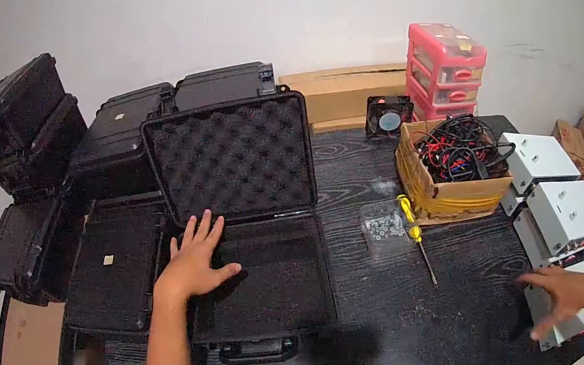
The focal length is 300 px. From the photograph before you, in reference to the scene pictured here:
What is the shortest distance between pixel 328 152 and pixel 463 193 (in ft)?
1.24

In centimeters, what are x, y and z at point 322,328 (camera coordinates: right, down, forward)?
(4.9, 25.7, 47.2)

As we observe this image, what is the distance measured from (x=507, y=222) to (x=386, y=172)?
33.4 centimetres

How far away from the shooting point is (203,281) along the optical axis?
16.48 inches

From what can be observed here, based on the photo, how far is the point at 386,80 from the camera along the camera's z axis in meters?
1.06

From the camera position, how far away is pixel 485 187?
485 millimetres

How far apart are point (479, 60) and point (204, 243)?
0.69 meters

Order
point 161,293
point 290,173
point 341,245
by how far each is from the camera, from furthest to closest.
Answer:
point 341,245, point 290,173, point 161,293

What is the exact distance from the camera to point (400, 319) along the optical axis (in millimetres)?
463

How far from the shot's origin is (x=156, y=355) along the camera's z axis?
341 millimetres

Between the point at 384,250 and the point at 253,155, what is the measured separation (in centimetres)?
31.7

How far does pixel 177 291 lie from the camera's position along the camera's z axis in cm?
38.2

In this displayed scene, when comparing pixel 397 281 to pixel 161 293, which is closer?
pixel 161 293

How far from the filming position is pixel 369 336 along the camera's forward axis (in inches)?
17.82

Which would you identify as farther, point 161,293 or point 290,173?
point 290,173

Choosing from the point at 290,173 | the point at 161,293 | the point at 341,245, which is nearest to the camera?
the point at 161,293

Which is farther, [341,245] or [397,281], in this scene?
[341,245]

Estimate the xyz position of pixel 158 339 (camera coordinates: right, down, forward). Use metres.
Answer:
(-0.197, 0.224, 0.350)

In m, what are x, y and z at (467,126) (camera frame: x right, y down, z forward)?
(0.396, -0.127, 0.576)

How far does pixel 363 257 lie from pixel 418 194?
170 millimetres

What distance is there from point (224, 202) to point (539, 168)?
25.64 inches

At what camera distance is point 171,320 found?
1.196 ft

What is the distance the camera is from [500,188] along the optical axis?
491 mm
